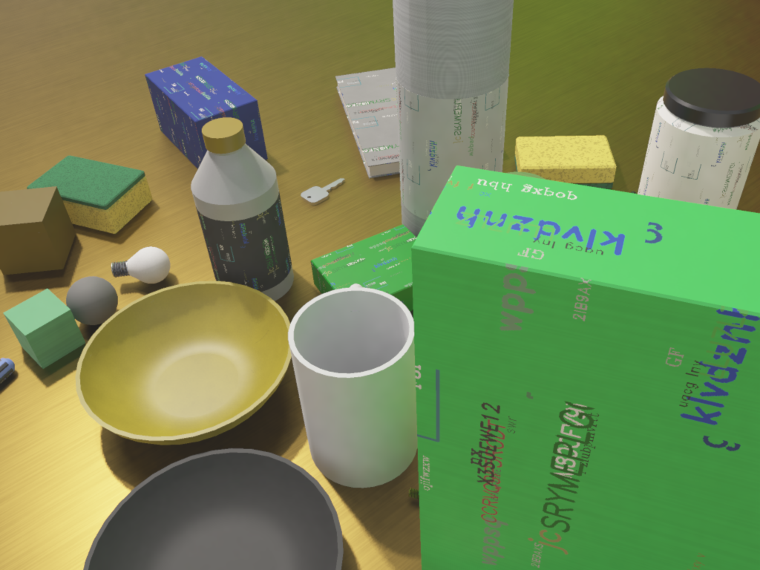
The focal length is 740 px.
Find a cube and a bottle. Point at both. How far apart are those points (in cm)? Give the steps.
Cube: at (44, 328), depth ≈ 56.1 cm
Bottle: at (241, 212), depth ≈ 55.4 cm
Gap in the image plane ≈ 17.5 cm
Depth gap = 56.1 − 55.4 = 0.7 cm
Distance = √(gap in the image plane² + depth gap²) = √(17.5² + 0.7²) = 17.5 cm
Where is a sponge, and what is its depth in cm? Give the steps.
Position in the image: (567, 159)
Opposite edges: (515, 162), (614, 162)
Size in the image = 614 − 515 = 99 px
Physical size ≈ 9.3 cm
Distance from the camera = focal length × physical size ÷ size in the image = 740 × 9.3 ÷ 99 = 69.5 cm
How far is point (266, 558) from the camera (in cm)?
44.4
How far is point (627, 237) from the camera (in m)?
0.25
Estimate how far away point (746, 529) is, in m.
0.28
